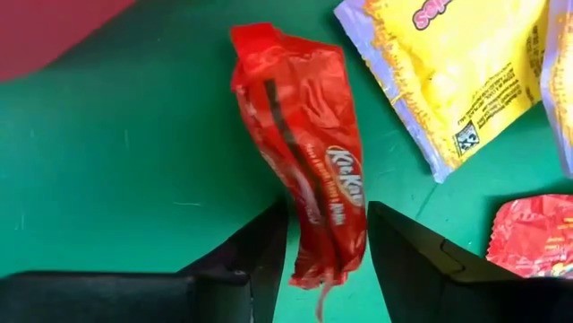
(1) Estimate how far from the lens the yellow packet near 448,73 is. Give it in centimetres.
Solution: 9.2
(2) Estimate how far from the lens point 83,277 is. Give it in centimetres.
Solution: 3.6
(3) Estimate how far from the lens point 182,179 is. Give it in centimetres.
Solution: 9.6
(4) Estimate how far from the lens the red KitKat near 308,153 is. Give it in centimetres.
Solution: 8.2
